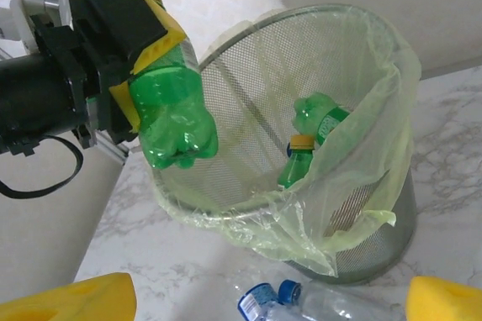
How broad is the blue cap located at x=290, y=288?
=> About 3.0 cm, judging by the image.
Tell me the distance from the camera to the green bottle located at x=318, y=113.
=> About 40.9 cm.
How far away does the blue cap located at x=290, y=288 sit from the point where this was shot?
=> The depth is 45.2 cm.
